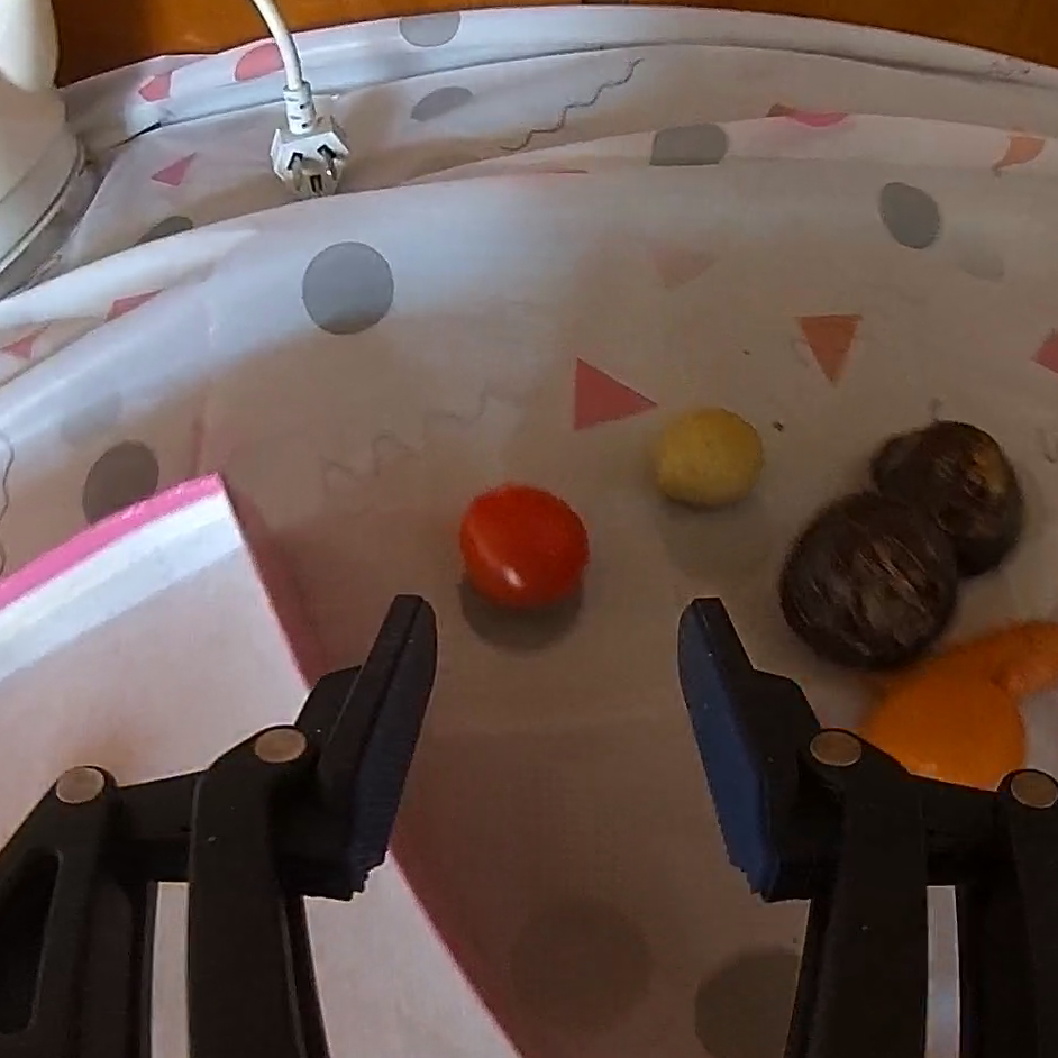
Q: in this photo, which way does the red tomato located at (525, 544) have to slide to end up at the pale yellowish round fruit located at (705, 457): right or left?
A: right
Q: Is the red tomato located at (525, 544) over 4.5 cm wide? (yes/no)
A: no
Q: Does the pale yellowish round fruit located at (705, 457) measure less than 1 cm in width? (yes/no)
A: no
